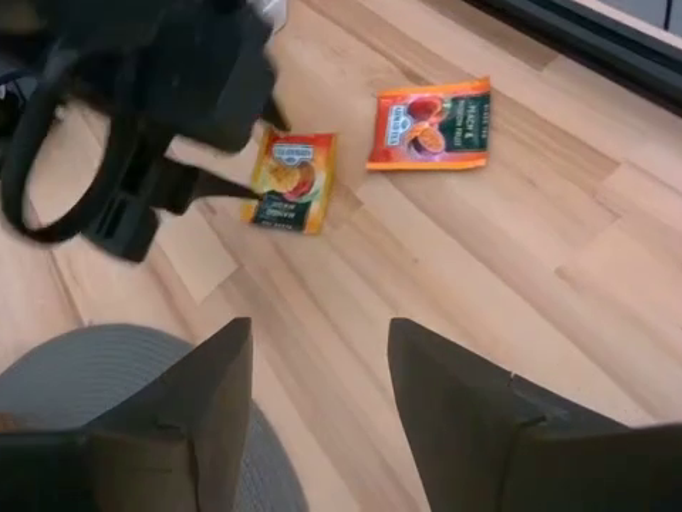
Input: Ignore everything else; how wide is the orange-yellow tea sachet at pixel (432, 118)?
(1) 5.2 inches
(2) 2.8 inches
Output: 2
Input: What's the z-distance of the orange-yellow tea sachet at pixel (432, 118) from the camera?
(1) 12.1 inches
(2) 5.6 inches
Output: 1
